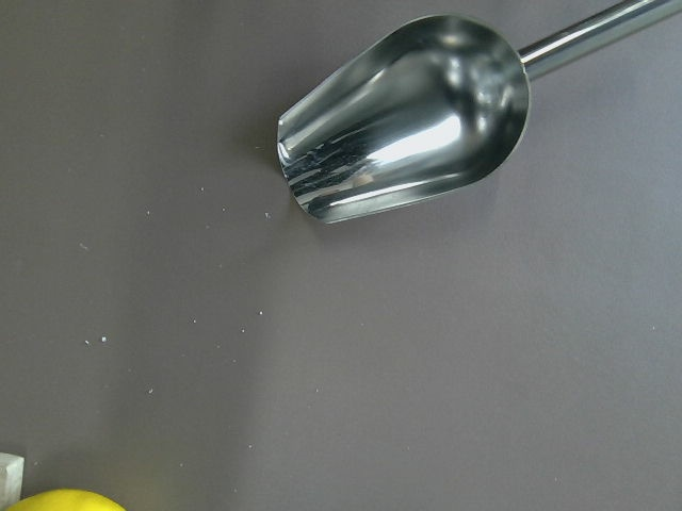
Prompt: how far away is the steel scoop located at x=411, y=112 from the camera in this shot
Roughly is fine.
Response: 28 cm

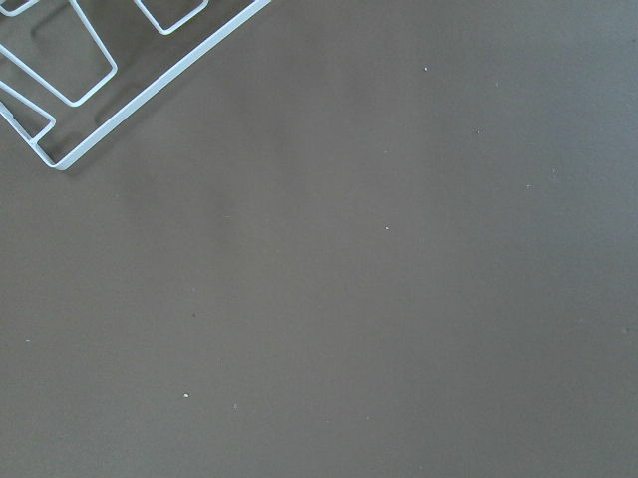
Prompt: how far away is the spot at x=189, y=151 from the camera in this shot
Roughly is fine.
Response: 36 cm

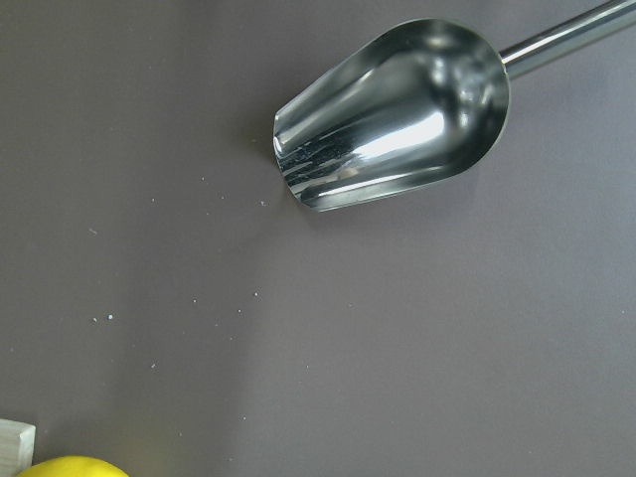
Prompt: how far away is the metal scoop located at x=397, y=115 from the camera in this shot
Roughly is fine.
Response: 29 cm

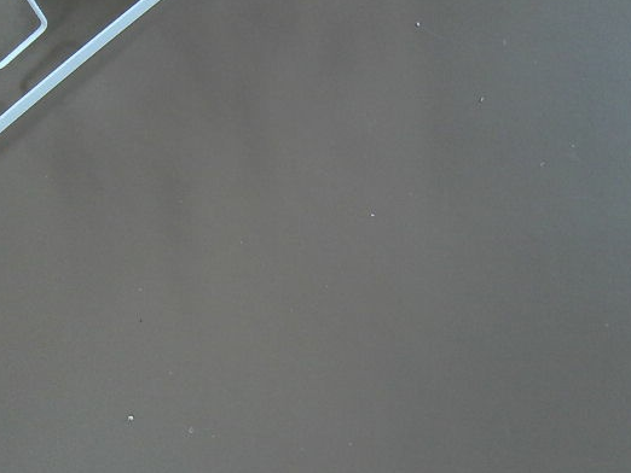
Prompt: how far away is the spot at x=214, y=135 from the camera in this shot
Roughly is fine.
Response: 37 cm

